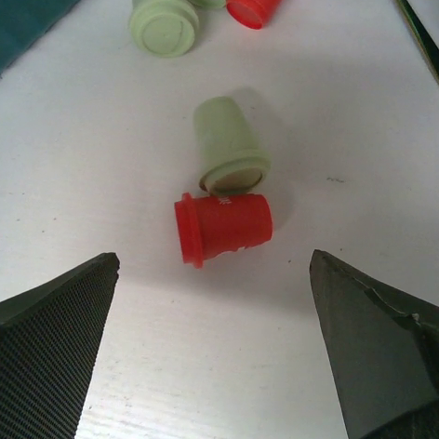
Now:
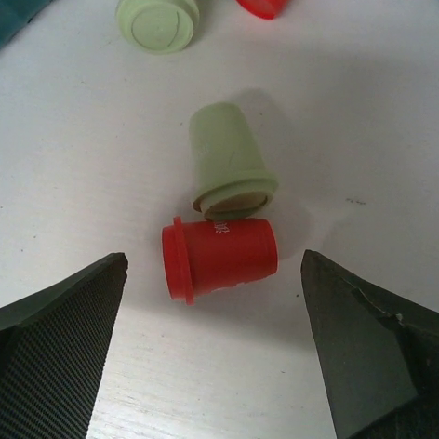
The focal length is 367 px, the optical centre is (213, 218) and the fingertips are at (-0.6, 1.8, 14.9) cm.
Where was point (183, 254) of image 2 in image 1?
[194, 223]
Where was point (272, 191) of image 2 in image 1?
[266, 168]
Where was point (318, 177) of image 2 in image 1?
[304, 159]
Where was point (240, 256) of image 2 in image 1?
[241, 223]
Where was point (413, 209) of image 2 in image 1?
[384, 186]
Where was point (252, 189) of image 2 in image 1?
[250, 165]
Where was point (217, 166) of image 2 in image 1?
[219, 148]
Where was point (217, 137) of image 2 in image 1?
[218, 124]
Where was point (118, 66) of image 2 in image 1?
[128, 68]
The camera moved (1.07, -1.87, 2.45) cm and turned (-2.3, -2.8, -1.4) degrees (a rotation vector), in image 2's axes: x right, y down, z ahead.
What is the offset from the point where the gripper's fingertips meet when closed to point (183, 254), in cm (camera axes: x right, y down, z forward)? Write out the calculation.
Same point in image 1: (194, 223)
Lens distortion: small
With the camera's turn undone = (194, 223) rotated by (2.3, 2.8, 1.4) degrees = (212, 208)
Parallax in y = 208 - 254 = -46 px
Pixels from centre = 208 - 218 = -10 px
Depth = (focal length × move down - pixels from centre × move ahead) / parallax = (367 × (-1.87) - (-10) × 2.45) / (-46) = (-686.29 - (-24.5)) / (-46) = -661.79 / (-46) = 14.4 cm
Right of the camera = (x - centre x) × depth / focal length = (183 - 213) × 14.4 / 367 = -1.2 cm
Down from the camera = (y - centre y) × depth / focal length = (254 - 218) × 14.4 / 367 = 1.4 cm
Offset = (right, down, depth) - fingertips = (-1.2, 1.4, 14.4) - (-0.6, 1.8, 14.9) = (-0.6, -0.4, -0.5) cm
Between the fingers? yes
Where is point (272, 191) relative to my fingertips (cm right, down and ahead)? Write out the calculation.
Same point in image 1: (266, 168)
Lens distortion: small
With the camera's turn undone = (266, 168) rotated by (2.3, 2.8, 1.4) degrees = (286, 154)
Parallax in y = 154 - 191 = -37 px
Pixels from centre = 154 - 218 = -64 px
Depth = (focal length × move down - pixels from centre × move ahead) / parallax = (367 × (-1.87) - (-64) × 2.45) / (-37) = (-686.29 - (-156.8)) / (-37) = -529.49 / (-37) = 14.3 cm
Right of the camera = (x - centre x) × depth / focal length = (272 - 213) × 14.3 / 367 = 2.3 cm
Down from the camera = (y - centre y) × depth / focal length = (191 - 218) × 14.3 / 367 = -1.1 cm
Offset = (right, down, depth) - fingertips = (2.3, -1.1, 14.3) - (-0.6, 1.8, 14.9) = (2.9, -2.9, -0.6) cm
Between the fingers? no
